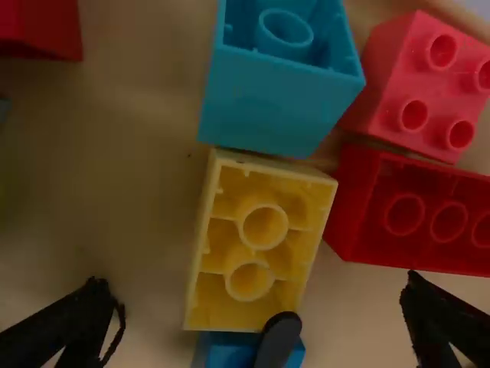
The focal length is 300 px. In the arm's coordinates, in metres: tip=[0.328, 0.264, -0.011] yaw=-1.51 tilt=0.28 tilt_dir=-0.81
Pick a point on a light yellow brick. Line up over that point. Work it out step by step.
Light yellow brick: pixel (257, 238)
Where the gripper would land: (253, 295)
Offset right in the picture ≈ 0.000 m
Offset up in the picture ≈ 0.022 m
Picture right, in the arm's axes = (cos(yaw), sin(yaw)) = (cos(-1.51), sin(-1.51)) = (0.061, -0.998)
Picture up, in the arm's axes = (-sin(yaw), cos(yaw)) = (0.998, 0.061)
Move = offset right × picture right + offset up × picture up = 0.000 × (0.061, -0.998) + 0.022 × (0.998, 0.061) = (0.022, 0.001) m
Goal = tip + move = (0.328, 0.264) + (0.022, 0.001) = (0.350, 0.265) m
Length of the move = √(0.022² + 0.001²) = 0.022 m
Lined up before the move (within 0.02 m)? 0.022 ≥ 0.02, so no
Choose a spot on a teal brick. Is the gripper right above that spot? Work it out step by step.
Teal brick: pixel (264, 116)
Where the gripper would land: (253, 295)
Offset right in the picture ≈ 0.001 m
Offset up in the picture ≈ 0.055 m
Picture right, in the arm's axes = (cos(yaw), sin(yaw)) = (cos(-1.51), sin(-1.51)) = (0.061, -0.998)
Picture up, in the arm's axes = (-sin(yaw), cos(yaw)) = (0.998, 0.061)
Move = offset right × picture right + offset up × picture up = 0.001 × (0.061, -0.998) + 0.055 × (0.998, 0.061) = (0.055, 0.002) m
Goal = tip + move = (0.328, 0.264) + (0.055, 0.002) = (0.383, 0.266) m
Length of the move = √(0.055² + 0.002²) = 0.055 m
Lined up (within 0.02 m)? 0.055 ≥ 0.02, so no
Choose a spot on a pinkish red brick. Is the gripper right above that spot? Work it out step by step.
Pinkish red brick: pixel (436, 92)
Where the gripper would land: (253, 295)
Offset right in the picture ≈ 0.051 m
Offset up in the picture ≈ 0.061 m
Picture right, in the arm's axes = (cos(yaw), sin(yaw)) = (cos(-1.51), sin(-1.51)) = (0.061, -0.998)
Picture up, in the arm's axes = (-sin(yaw), cos(yaw)) = (0.998, 0.061)
Move = offset right × picture right + offset up × picture up = 0.051 × (0.061, -0.998) + 0.061 × (0.998, 0.061) = (0.064, -0.047) m
Goal = tip + move = (0.328, 0.264) + (0.064, -0.047) = (0.392, 0.217) m
Length of the move = √(0.064² + (-0.047)²) = 0.079 m
Lined up (within 0.02 m)? 0.079 ≥ 0.02, so no
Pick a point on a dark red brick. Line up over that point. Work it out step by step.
Dark red brick: pixel (413, 215)
Where the gripper would land: (253, 295)
Offset right in the picture ≈ 0.050 m
Offset up in the picture ≈ 0.025 m
Picture right, in the arm's axes = (cos(yaw), sin(yaw)) = (cos(-1.51), sin(-1.51)) = (0.061, -0.998)
Picture up, in the arm's axes = (-sin(yaw), cos(yaw)) = (0.998, 0.061)
Move = offset right × picture right + offset up × picture up = 0.050 × (0.061, -0.998) + 0.025 × (0.998, 0.061) = (0.028, -0.048) m
Goal = tip + move = (0.328, 0.264) + (0.028, -0.048) = (0.356, 0.216) m
Length of the move = √(0.028² + (-0.048)²) = 0.056 m
Lined up before the move (within 0.02 m)? 0.056 ≥ 0.02, so no
